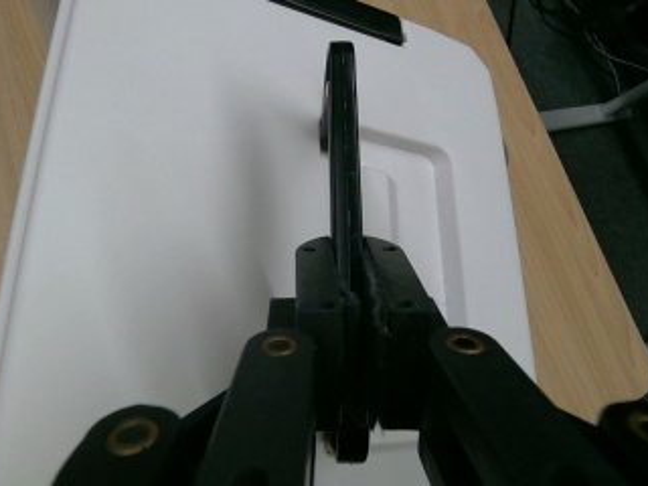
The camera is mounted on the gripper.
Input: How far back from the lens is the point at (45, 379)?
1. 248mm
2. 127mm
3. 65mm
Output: 2.
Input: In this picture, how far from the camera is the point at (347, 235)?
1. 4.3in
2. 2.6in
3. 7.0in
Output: 1.
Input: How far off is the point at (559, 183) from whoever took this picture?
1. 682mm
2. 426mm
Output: 2.
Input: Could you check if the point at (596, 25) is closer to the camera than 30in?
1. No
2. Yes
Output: 1.
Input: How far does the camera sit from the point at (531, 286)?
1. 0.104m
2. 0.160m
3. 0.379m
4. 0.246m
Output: 3.
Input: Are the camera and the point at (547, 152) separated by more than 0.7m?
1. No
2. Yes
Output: 1.
